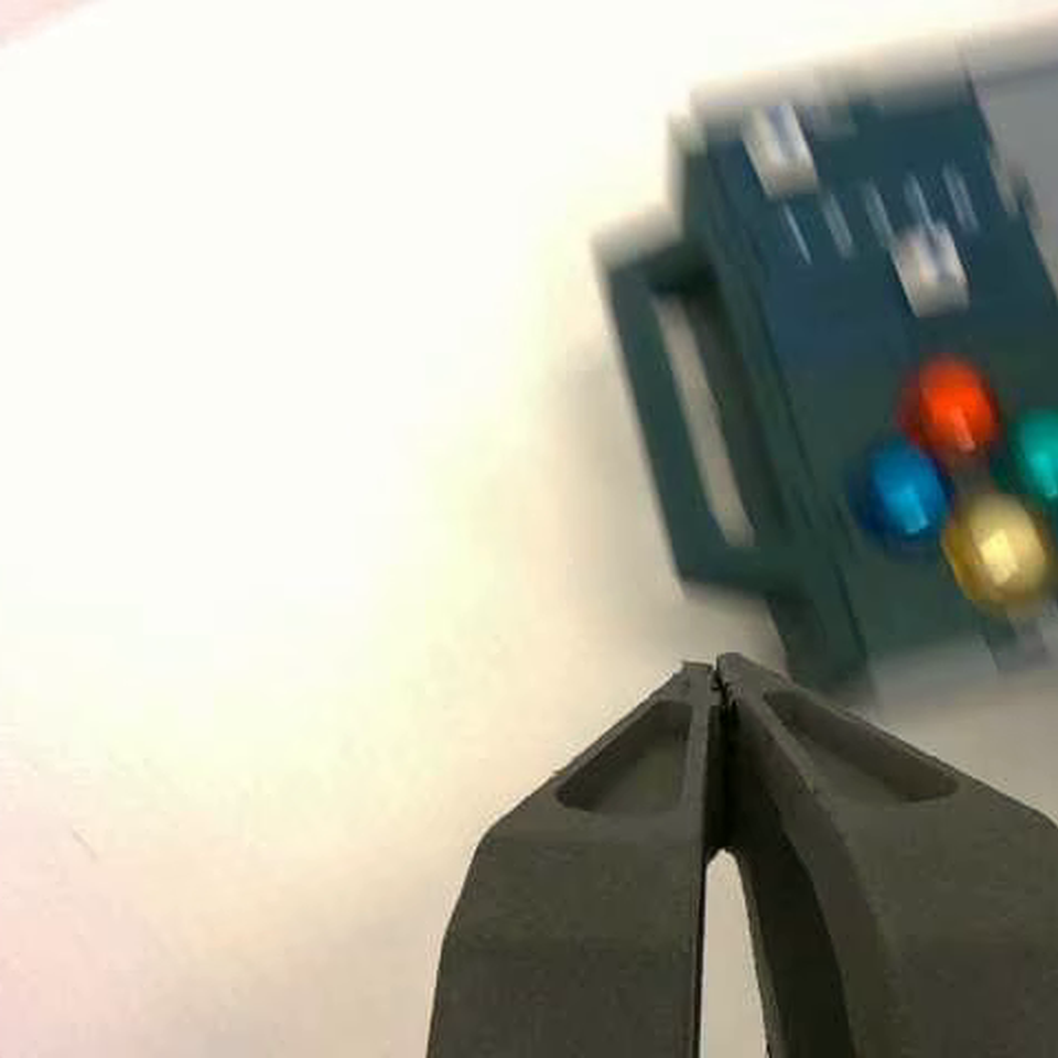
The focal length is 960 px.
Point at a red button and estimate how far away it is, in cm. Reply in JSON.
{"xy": [948, 417], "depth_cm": 29.9}
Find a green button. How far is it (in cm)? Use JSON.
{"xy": [1048, 439], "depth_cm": 29.8}
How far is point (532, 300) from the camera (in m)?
0.417
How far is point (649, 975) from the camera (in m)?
0.069
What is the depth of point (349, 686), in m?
0.368
